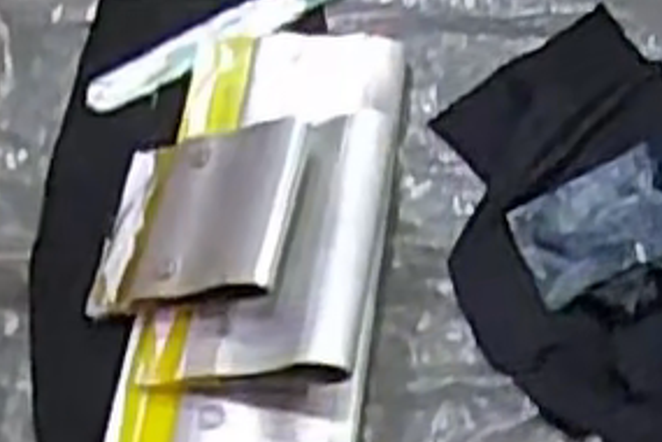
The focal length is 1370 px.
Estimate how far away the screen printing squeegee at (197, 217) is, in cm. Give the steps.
Opposite edges: (88, 314), (306, 127)
Actual size ≈ 15.5 cm
Apparent size = sqrt((306 - 88)^2 + (314 - 127)^2) = 287 px
Distance from the camera = focal length * actual size / apparent size = 1370 * 15.5 / 287 = 74.0 cm
